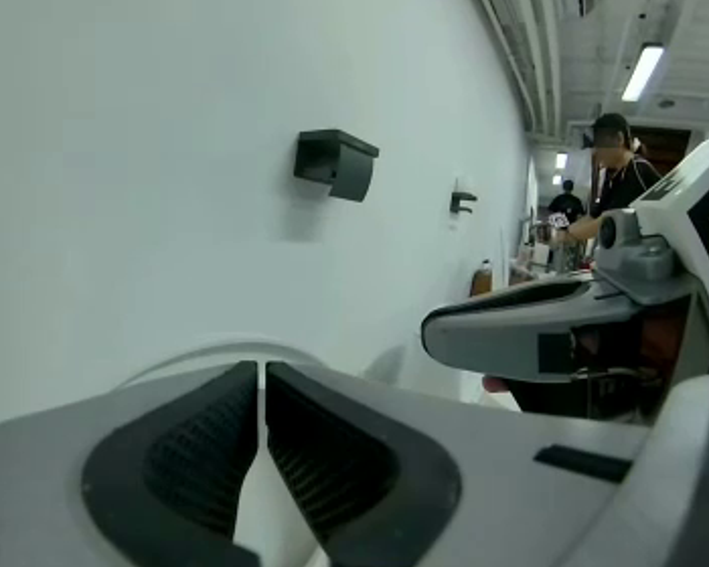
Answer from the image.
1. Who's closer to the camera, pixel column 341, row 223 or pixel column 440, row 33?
Pixel column 341, row 223, by the look of it.
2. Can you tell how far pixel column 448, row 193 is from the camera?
Approximately 148.1 cm.
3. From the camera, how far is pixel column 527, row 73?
I'd estimate 279.9 cm.
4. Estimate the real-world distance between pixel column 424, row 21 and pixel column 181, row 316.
The distance is about 135.4 cm.
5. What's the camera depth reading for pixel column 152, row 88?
It's about 31.1 cm away.
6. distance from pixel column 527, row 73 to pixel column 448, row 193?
I get 262.2 cm.
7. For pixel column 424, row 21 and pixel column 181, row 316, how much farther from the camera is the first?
Just about 51.4 cm.
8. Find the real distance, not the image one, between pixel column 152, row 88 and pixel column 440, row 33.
Somewhere around 137.0 cm.
